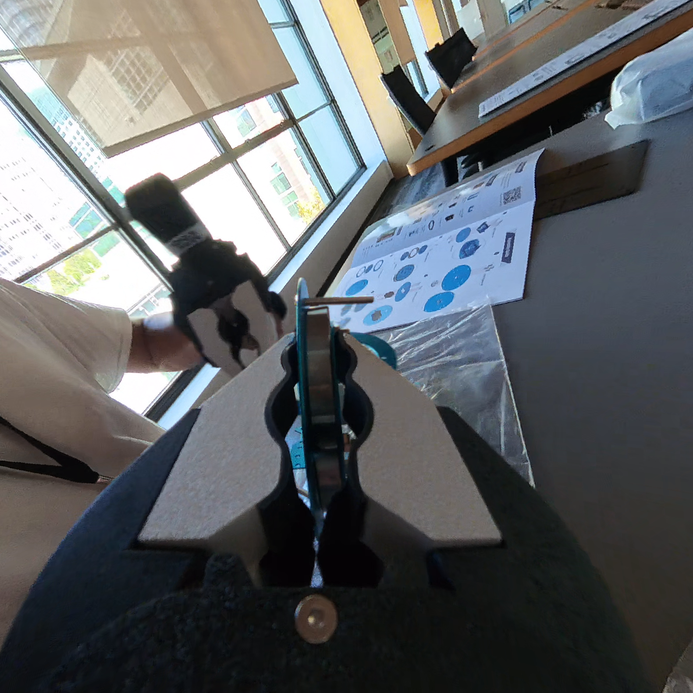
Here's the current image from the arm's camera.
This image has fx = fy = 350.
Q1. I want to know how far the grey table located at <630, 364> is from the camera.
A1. About 22.8 centimetres.

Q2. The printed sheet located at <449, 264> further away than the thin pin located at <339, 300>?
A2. Yes.

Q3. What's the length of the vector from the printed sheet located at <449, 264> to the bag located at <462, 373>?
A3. About 20.8 centimetres.

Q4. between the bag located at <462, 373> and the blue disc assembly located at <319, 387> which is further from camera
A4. The bag.

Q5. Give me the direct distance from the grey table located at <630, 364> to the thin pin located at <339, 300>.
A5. About 18.9 centimetres.

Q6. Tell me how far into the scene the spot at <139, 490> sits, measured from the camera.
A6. About 6.7 centimetres.

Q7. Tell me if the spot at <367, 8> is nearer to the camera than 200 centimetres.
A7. No.

